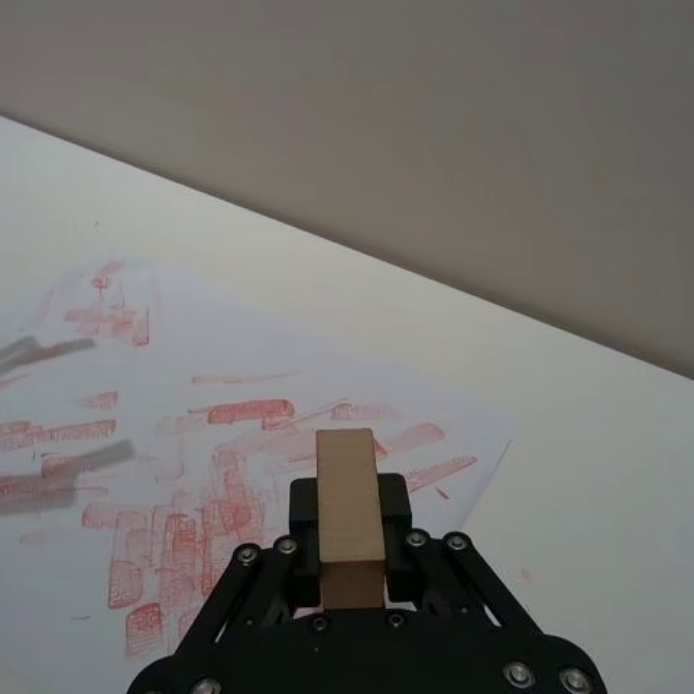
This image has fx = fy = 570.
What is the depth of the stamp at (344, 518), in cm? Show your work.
Actual size ≈ 1.7 cm
Edge pixels: (317, 520), (380, 517)
Apparent size = √((380 - 317)² + (520 - 517)²) = 63 px
Distance = focal length · actual size / apparent size = 570 · 1.7 / 63 = 15.4 cm
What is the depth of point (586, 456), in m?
0.27
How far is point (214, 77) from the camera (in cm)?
41.9
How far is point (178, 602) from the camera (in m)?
0.21
